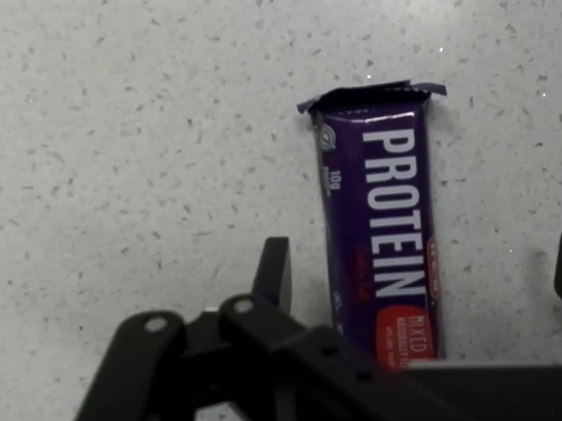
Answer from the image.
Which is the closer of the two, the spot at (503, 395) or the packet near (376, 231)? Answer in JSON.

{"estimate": "spot at (503, 395)"}

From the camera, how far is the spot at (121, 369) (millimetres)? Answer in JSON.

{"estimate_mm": 96}

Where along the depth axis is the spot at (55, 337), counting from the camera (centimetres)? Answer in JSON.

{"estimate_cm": 20.4}

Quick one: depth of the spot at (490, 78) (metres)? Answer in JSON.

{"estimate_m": 0.170}

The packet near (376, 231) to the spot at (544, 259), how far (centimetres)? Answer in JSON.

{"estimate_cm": 6.6}

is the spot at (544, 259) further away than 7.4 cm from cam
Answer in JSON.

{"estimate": true}

